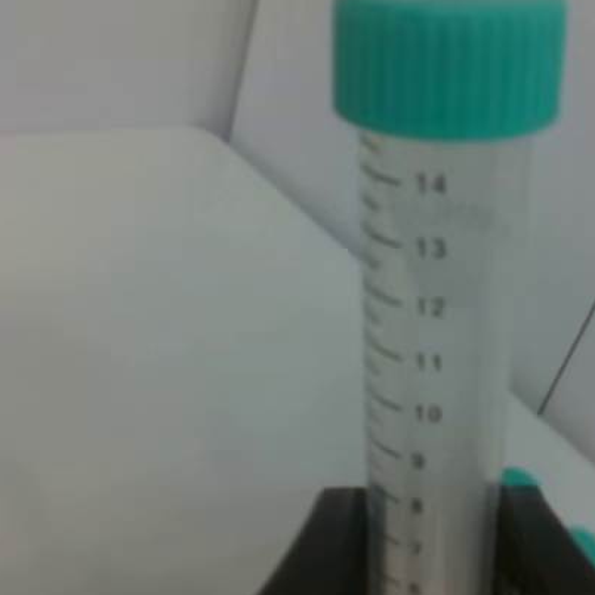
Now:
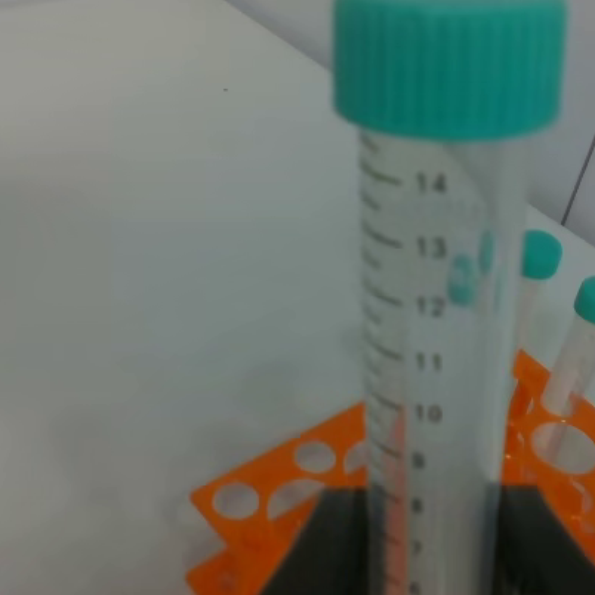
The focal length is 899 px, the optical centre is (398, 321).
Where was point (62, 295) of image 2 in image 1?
[25, 461]
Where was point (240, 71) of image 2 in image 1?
[237, 224]
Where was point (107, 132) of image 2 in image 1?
[96, 280]
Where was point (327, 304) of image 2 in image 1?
[296, 487]
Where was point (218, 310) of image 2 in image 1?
[183, 487]
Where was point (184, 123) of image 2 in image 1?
[174, 276]
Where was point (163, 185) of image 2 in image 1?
[145, 342]
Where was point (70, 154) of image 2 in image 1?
[55, 302]
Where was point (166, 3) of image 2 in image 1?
[172, 146]
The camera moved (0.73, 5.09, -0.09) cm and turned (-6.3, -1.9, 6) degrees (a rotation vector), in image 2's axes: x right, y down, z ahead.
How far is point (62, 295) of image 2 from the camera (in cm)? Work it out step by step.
Same point in image 1: (25, 461)
Lens distortion: small
Corrected for the turn = (25, 461) rotated by (6.3, 1.9, -6) degrees = (75, 396)
Disparity in y = 396 - 295 = 101 px
Pixels from centre = 396 - 321 = 75 px
Depth = (focal length * move down - pixels from centre * move ahead) / disparity = (899 * 5.09 - 75 * (-0.09)) / 101 = (4575.91 - (-6.75)) / 101 = 4582.66 / 101 = 45.4 cm
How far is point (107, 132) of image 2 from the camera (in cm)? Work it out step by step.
Same point in image 1: (96, 280)
Lens distortion: small
Corrected for the turn = (96, 280) rotated by (6.3, 1.9, -6) degrees = (118, 212)
Disparity in y = 212 - 132 = 80 px
Pixels from centre = 212 - 321 = -109 px
Depth = (focal length * move down - pixels from centre * move ahead) / disparity = (899 * 5.09 - (-109) * (-0.09)) / 80 = (4575.91 - 9.81) / 80 = 4566.1 / 80 = 57.1 cm
